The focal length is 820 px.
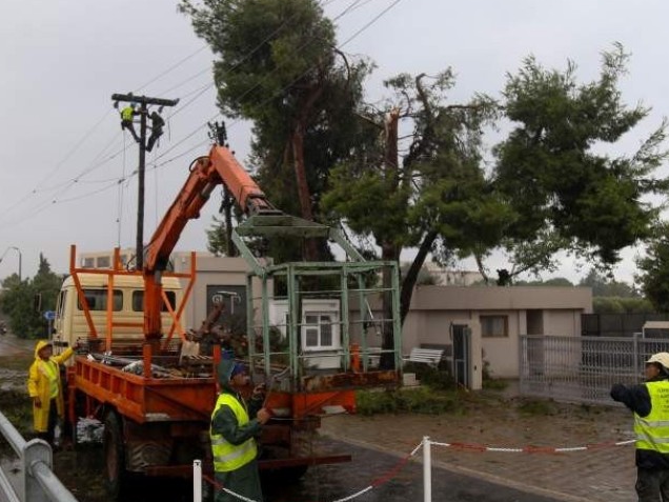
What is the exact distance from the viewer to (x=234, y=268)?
28.8 metres

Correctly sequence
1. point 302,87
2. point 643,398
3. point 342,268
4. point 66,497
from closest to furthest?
1. point 66,497
2. point 643,398
3. point 342,268
4. point 302,87

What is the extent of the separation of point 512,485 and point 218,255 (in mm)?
23570

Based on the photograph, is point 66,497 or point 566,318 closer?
point 66,497

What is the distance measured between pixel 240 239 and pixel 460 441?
6483 mm

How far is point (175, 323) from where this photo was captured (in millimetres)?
12340

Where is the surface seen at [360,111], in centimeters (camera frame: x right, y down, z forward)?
(77, -425, 2493)

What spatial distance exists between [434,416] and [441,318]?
8287 millimetres

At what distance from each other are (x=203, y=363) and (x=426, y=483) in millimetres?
3683

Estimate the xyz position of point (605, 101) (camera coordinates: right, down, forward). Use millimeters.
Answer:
(6596, -3657, 20553)

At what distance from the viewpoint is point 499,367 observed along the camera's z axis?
2438 centimetres

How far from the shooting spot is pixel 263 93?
2293 centimetres

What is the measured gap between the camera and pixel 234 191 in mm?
9658

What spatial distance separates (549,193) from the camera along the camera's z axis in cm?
2064

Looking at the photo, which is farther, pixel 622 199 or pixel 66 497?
pixel 622 199

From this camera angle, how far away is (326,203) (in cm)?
2076

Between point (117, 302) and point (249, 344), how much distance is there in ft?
18.8

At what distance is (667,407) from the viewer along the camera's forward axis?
6.67m

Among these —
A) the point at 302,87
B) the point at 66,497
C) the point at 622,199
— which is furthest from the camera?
the point at 302,87

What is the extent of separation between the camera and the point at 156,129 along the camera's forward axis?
2609cm

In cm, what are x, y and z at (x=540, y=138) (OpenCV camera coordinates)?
(508, -280, 2074)

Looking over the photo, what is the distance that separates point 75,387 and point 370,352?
5076mm

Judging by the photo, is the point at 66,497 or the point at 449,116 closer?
the point at 66,497
